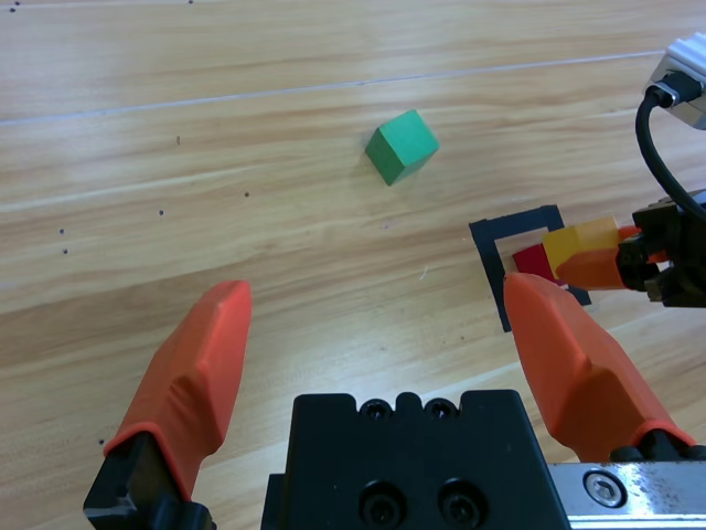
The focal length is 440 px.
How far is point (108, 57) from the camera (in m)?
0.351
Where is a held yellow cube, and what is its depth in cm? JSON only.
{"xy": [584, 242], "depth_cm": 32.9}
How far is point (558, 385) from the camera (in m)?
0.105
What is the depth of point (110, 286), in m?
0.314
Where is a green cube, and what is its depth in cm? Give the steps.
Location: (403, 147)
Opposite edges: (373, 165), (428, 128)
Size in pixels = √((428 − 373)² + (165 − 128)²) = 66 px
Actual size ≈ 5.6 cm
Distance = focal length × actual size ÷ size in pixels = 440 × 5.6 ÷ 66 = 37.3 cm
